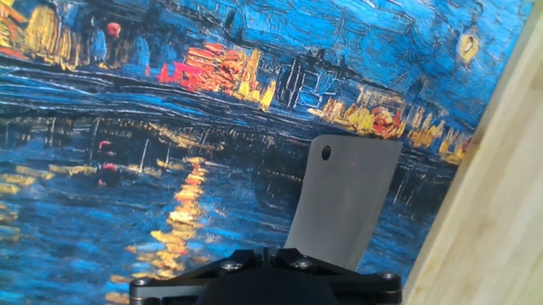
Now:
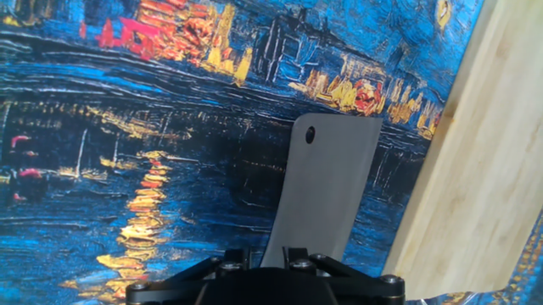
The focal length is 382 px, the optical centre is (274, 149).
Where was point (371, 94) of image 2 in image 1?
[389, 120]
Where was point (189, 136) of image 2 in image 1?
[222, 148]
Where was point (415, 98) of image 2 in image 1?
[437, 125]
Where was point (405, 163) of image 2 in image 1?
[428, 185]
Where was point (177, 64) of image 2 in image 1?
[215, 94]
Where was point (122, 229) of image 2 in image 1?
[170, 213]
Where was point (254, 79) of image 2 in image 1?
[277, 105]
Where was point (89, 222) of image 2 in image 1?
[147, 205]
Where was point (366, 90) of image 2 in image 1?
[385, 116]
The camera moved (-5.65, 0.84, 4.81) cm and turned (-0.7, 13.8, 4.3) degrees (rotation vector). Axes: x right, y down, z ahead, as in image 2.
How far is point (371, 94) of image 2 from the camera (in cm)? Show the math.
Same point in image 1: (389, 120)
Lens distortion: small
With the camera's turn undone = (389, 120) rotated by (0.7, -13.8, -4.3) degrees = (291, 112)
Disparity in x = 291 - 371 = -80 px
Pixels from centre = 291 - 274 = 17 px
Depth = (focal length × move right - pixels from centre × move ahead) / disparity = (382 × (-5.65) - 17 × 4.81) / (-80) = (-2158.3 - 81.77) / (-80) = -2240.07 / (-80) = 28.0 cm
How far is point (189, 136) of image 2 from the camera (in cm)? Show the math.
Same point in image 1: (222, 148)
Lens distortion: small
With the camera's turn undone = (222, 148) rotated by (0.7, -13.8, -4.3) degrees = (123, 151)
Disparity in x = 123 - 189 = -66 px
Pixels from centre = 123 - 274 = -151 px
Depth = (focal length × move right - pixels from centre × move ahead) / disparity = (382 × (-5.65) - (-151) × 4.81) / (-66) = (-2158.3 - (-726.31)) / (-66) = -1431.99 / (-66) = 21.7 cm
